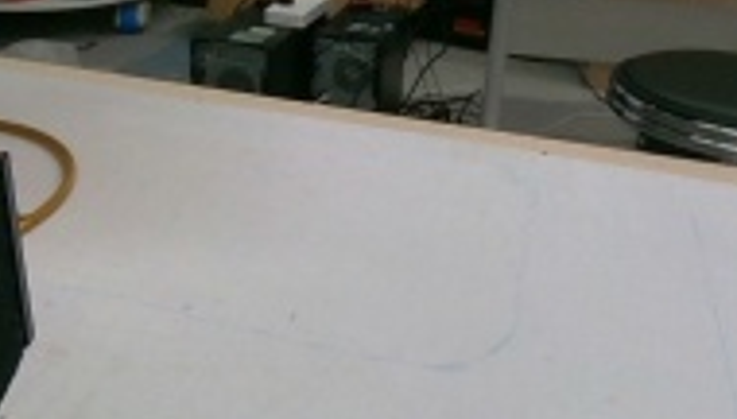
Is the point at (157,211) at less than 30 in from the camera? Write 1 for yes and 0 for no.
1
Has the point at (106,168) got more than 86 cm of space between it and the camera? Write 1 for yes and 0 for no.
0
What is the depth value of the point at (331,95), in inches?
That's 71.0 in.
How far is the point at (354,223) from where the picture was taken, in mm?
About 369 mm from the camera.
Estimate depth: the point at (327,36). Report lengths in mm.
1766 mm.
